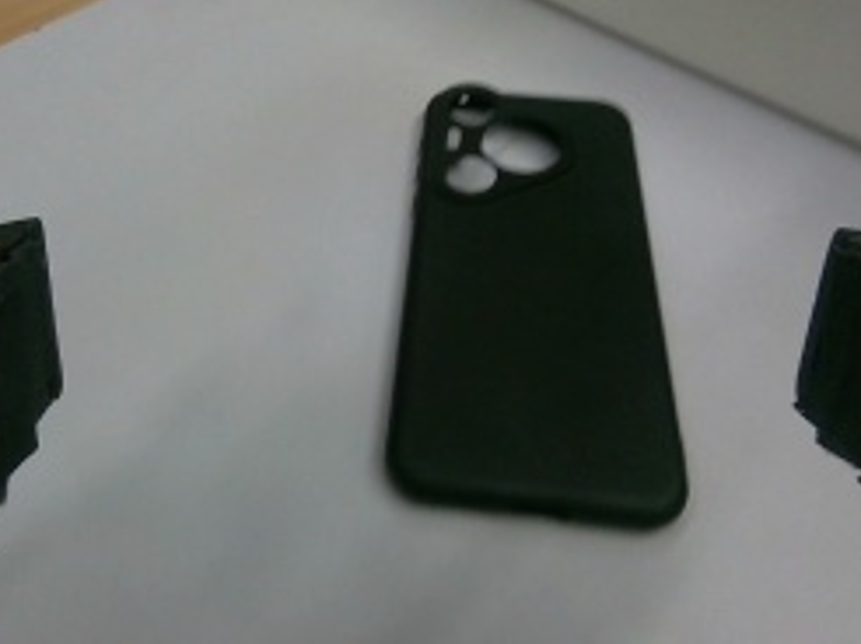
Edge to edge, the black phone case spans 0.075 m.
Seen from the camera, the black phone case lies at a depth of 0.206 m.
